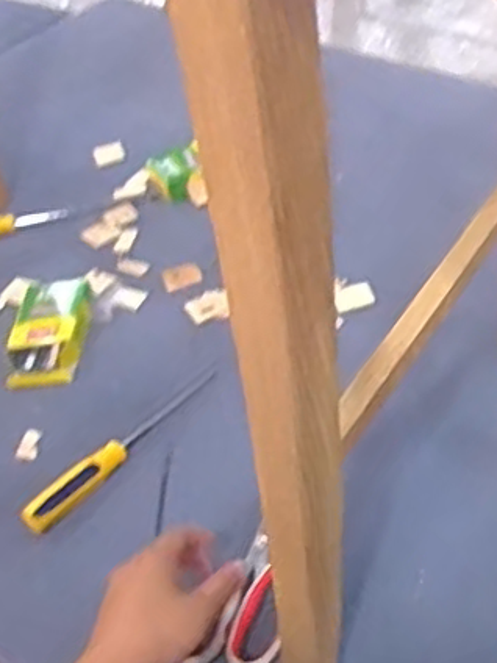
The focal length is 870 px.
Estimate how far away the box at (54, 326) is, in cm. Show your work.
Edge pixels: (63, 279), (30, 388)
Real size ≈ 13.3 cm
Size in pixels = √((63 - 30)² + (388 - 279)²) = 114 px
Depth = focal length × real size / size in pixels = 870 × 13.3 / 114 = 101.5 cm
